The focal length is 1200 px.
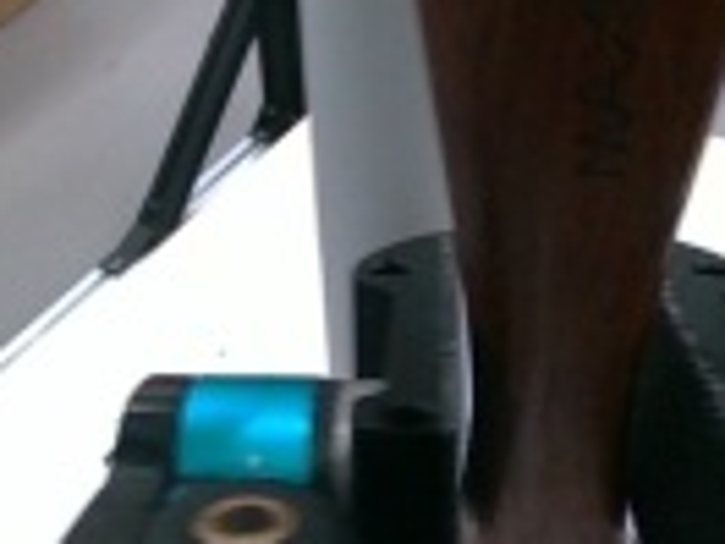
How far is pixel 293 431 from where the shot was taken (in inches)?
3.23

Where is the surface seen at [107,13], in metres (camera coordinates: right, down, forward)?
(-0.411, -0.419, 1.966)

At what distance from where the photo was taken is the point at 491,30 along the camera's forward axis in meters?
0.072

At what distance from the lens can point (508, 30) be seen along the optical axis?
0.071 m

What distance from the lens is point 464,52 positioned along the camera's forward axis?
7.4 cm

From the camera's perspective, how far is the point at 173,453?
0.082m

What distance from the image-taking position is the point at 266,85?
4.599ft

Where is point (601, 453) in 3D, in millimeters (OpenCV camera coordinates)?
(19, 14, 94)

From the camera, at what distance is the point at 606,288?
85 millimetres

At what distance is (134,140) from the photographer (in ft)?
5.658

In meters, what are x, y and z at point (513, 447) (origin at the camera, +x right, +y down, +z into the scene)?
(0.012, 0.014, 0.094)

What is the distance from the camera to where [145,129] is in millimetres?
1746
